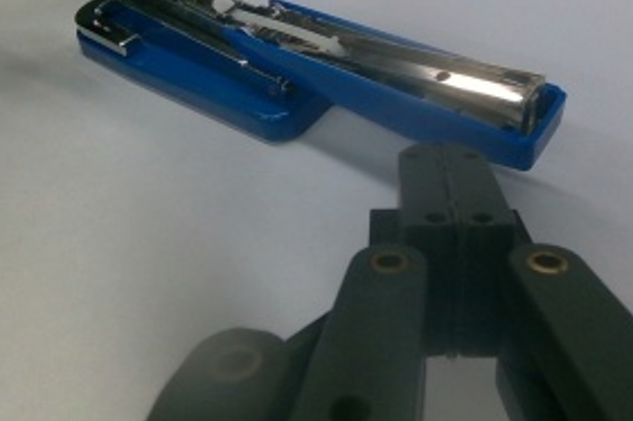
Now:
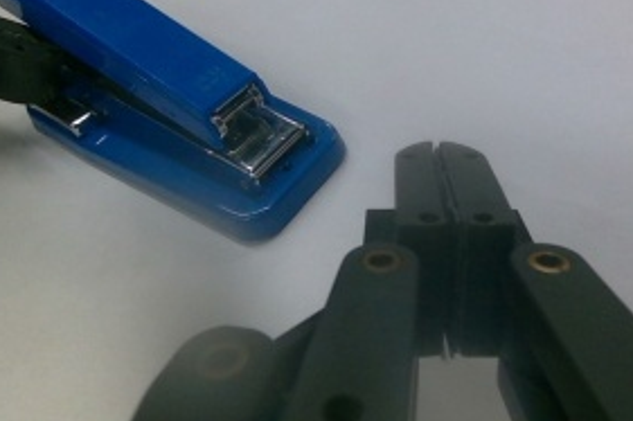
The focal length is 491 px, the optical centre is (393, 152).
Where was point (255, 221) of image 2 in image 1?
[279, 122]
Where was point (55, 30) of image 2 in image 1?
moved
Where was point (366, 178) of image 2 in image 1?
hidden
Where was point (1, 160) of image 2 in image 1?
[56, 78]
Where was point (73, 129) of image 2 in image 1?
[120, 49]
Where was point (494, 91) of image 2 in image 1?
[498, 31]
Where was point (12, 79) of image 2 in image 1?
moved
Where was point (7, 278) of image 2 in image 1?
[64, 165]
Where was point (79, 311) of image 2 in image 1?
[125, 192]
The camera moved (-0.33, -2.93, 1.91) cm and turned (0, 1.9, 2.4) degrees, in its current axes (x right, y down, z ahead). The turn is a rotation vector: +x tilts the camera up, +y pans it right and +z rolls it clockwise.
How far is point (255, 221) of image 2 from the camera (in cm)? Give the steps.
Match in image 1: (279, 122)
Lens distortion: small
Without the rotation = (279, 122) rotated by (0, -1.9, -2.4) degrees = (261, 127)
Shift in y = 127 - 221 = -94 px
Pixels from centre = 127 - 152 = -25 px
Depth = (focal length * move down - pixels from centre * move ahead) / shift = (491 * (-2.93) - (-25) * 1.91) / (-94) = (-1438.63 - (-47.75)) / (-94) = -1390.88 / (-94) = 14.8 cm
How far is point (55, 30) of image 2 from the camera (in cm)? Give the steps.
Match in image 1: it moved, so can't triangulate
Estimated depth ≈ 16.1 cm
